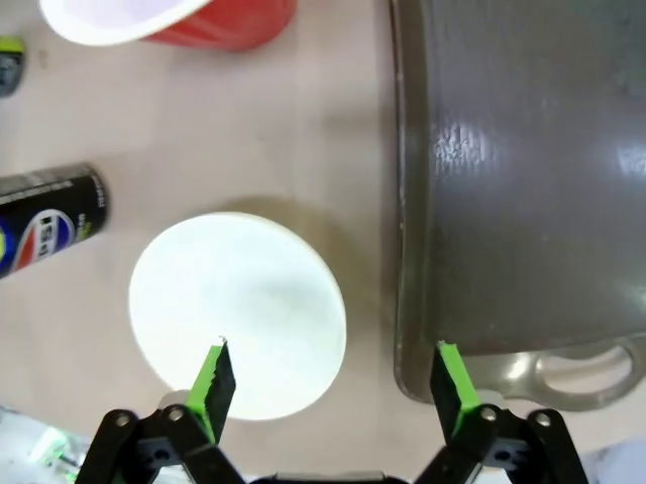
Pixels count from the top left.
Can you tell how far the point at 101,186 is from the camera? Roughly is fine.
The depth is 20 centimetres.
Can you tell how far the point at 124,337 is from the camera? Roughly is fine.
The depth is 24 centimetres.
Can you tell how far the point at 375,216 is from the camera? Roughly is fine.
The depth is 20 centimetres.
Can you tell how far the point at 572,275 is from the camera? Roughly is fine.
The depth is 19 centimetres.
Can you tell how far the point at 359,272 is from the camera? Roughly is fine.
The depth is 21 centimetres.
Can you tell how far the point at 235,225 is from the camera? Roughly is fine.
The depth is 15 centimetres.
